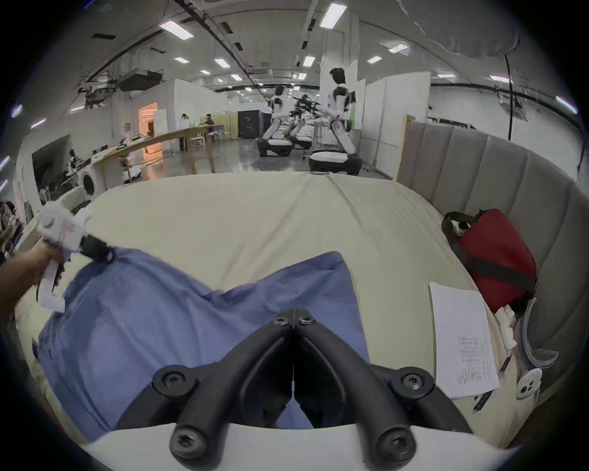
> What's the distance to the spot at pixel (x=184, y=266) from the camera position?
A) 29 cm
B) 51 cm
A
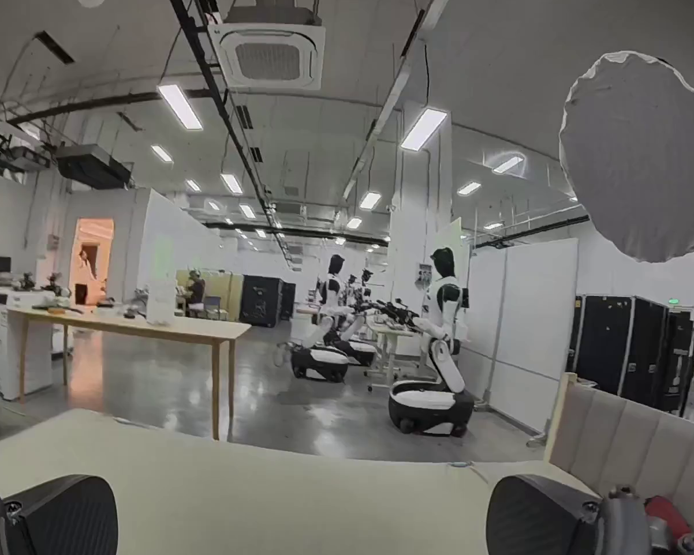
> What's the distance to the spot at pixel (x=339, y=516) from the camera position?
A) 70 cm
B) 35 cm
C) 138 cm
A
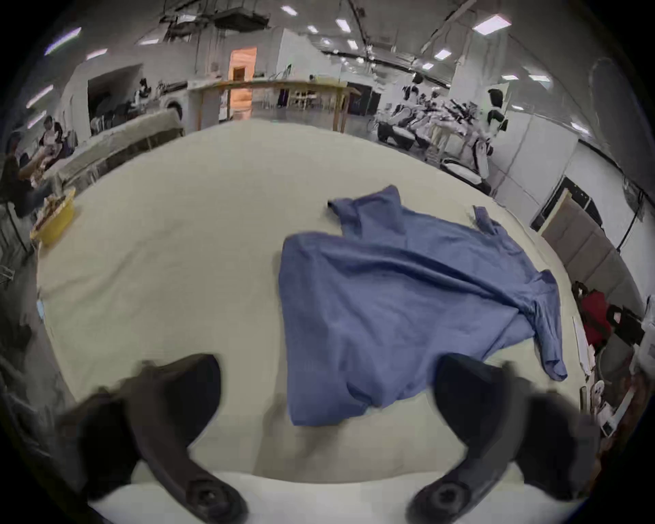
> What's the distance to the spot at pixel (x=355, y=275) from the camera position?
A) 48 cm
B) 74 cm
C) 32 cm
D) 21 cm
D
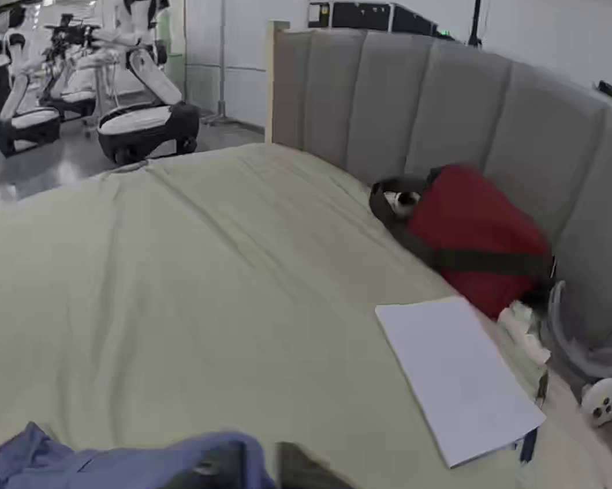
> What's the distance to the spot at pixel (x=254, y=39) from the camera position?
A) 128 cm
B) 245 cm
B
